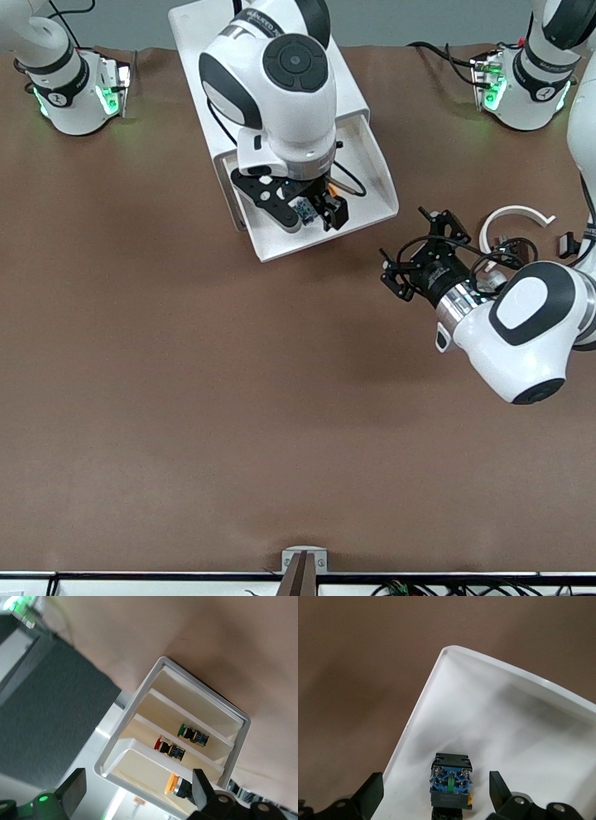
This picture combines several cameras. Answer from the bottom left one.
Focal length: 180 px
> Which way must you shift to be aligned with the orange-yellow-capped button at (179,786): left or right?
Right.
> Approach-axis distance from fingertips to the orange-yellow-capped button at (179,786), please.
4.3 inches.
